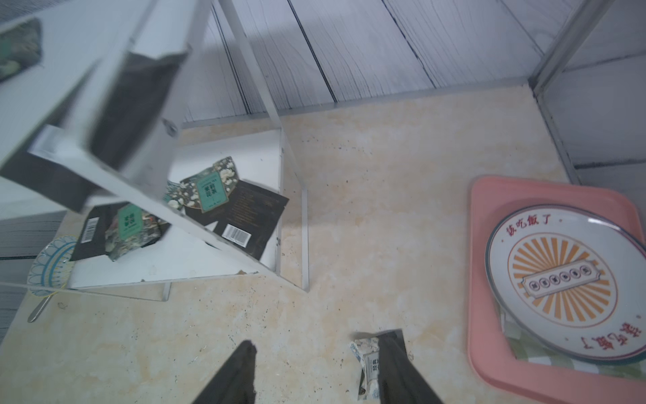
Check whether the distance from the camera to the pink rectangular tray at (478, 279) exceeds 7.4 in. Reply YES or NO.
YES.
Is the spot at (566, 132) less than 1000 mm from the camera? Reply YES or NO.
YES.
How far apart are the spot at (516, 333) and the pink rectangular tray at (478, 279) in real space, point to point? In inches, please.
Around 2.8 in.
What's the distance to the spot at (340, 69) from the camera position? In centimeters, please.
Around 50.8 cm.
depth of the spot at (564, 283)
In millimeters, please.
Around 305 mm.
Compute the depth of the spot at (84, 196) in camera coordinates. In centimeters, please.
Around 10.3 cm.
